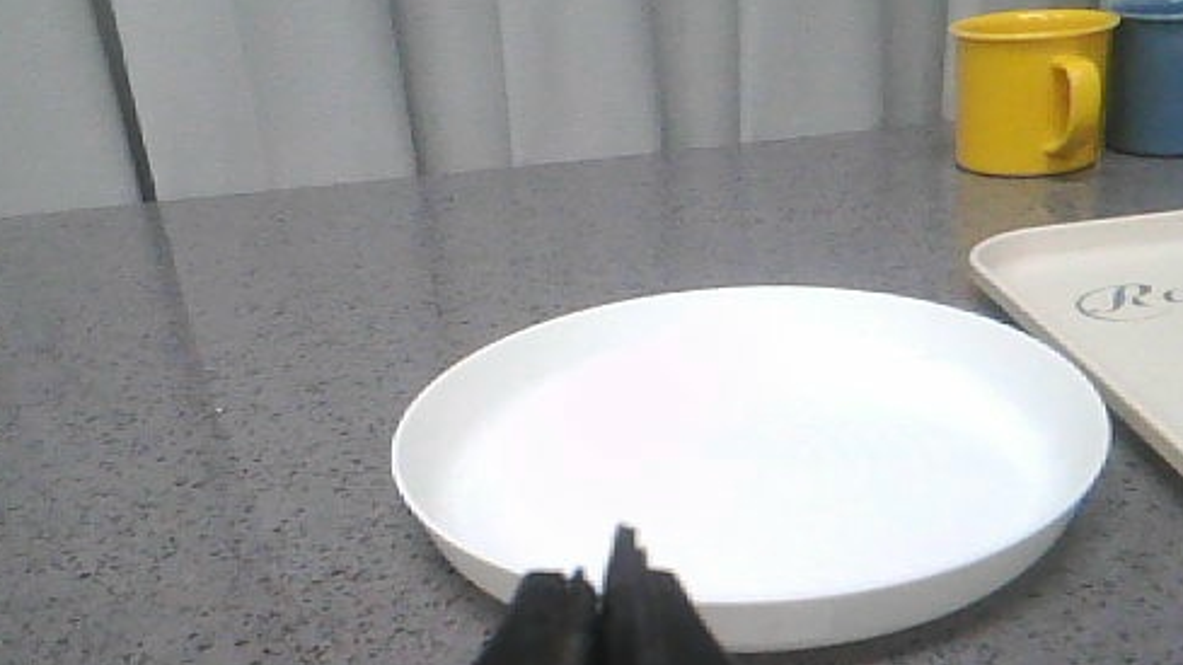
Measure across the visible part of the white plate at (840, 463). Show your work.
True size ≈ 17.4 cm
Edge pixels: (393, 467), (1099, 467)
Size in pixels = 1099 - 393 = 706 px
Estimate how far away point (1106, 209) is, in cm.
53.2
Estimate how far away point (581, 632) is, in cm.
10.5
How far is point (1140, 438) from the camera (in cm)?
33.2
